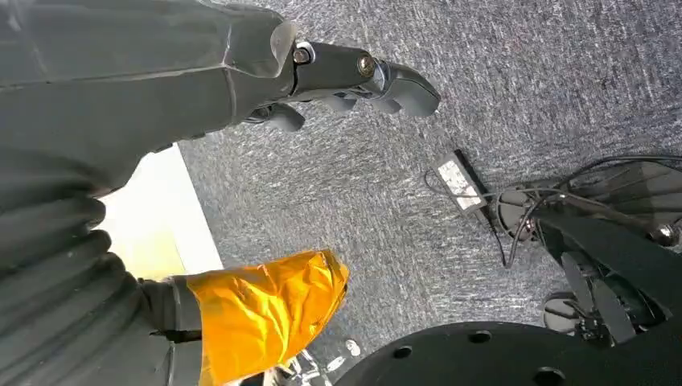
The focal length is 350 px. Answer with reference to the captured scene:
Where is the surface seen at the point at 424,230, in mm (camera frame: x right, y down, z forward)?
(156, 72, 697)

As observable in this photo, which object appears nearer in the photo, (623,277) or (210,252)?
(623,277)

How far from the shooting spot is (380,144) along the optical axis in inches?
27.83

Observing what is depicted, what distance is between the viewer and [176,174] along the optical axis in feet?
4.029

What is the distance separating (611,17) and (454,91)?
0.222m

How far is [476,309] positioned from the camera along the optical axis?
0.673 metres

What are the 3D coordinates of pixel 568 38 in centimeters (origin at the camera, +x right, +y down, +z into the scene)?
(30.8, -21.8, 47.4)

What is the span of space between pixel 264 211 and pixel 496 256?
65.3 cm

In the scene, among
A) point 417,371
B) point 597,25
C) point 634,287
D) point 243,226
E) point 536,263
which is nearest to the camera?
point 417,371

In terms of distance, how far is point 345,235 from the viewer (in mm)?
838

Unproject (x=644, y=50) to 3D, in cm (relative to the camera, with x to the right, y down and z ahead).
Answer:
(37.6, -18.3, 43.0)

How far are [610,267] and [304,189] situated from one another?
27.49 inches

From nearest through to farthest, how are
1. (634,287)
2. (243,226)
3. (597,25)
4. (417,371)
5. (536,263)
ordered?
1. (417,371)
2. (634,287)
3. (597,25)
4. (536,263)
5. (243,226)

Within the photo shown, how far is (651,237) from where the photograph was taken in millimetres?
290

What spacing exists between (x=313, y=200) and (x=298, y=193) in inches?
2.07

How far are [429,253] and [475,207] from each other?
157 millimetres

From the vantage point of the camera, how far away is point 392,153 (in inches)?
27.47

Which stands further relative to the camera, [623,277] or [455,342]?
[623,277]

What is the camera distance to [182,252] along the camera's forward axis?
1.229 metres

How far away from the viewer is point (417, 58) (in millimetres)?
616

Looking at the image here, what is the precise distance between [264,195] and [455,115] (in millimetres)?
598

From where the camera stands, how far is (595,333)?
493 mm

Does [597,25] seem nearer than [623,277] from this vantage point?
No
